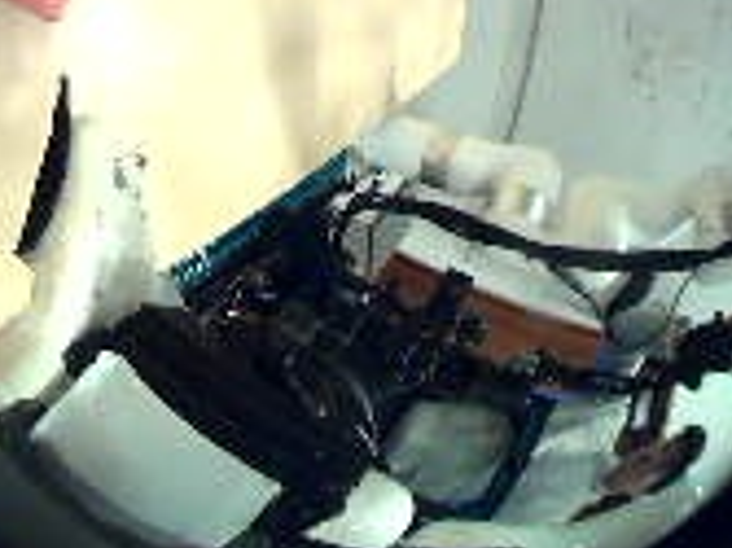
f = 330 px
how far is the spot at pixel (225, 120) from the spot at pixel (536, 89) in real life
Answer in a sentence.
The direct distance between the spot at pixel (536, 89) and the spot at pixel (225, 120) works out to 1193 mm.
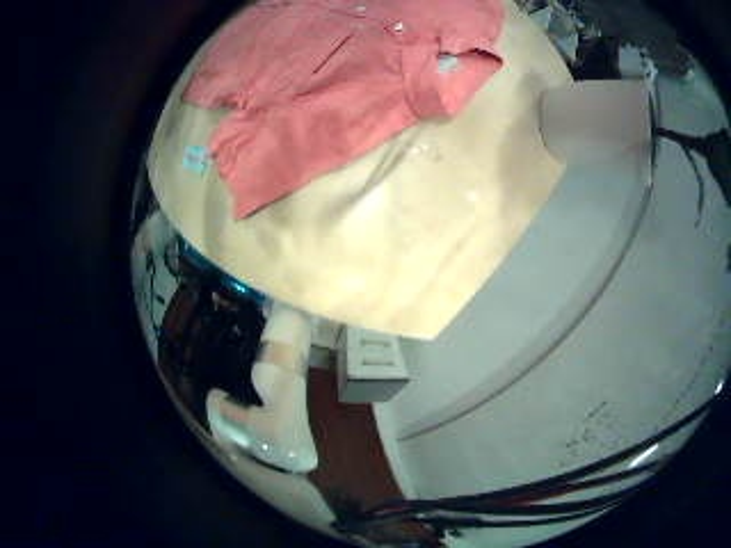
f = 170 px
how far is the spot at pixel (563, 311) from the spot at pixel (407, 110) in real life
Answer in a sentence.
The direct distance between the spot at pixel (407, 110) and the spot at pixel (563, 311) works out to 801 mm.
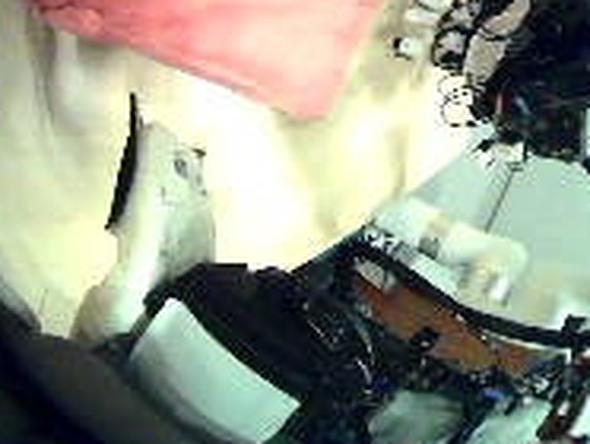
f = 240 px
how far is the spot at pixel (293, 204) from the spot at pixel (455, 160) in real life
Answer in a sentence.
The direct distance between the spot at pixel (455, 160) and the spot at pixel (293, 204) works out to 1142 mm.
